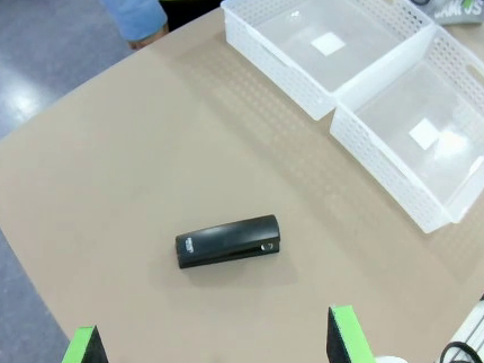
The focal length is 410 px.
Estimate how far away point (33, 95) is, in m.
1.733
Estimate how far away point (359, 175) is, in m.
0.509
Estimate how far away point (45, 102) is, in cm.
171.5
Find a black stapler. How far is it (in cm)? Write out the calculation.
Location: (229, 241)
Edges: (175, 250), (280, 232)
Apparent span = √((280 − 175)² + (250 − 232)²) = 107 px
True span ≈ 11.4 cm
Depth = focal length × true span / apparent span = 410 × 11.4 / 107 = 43.7 cm
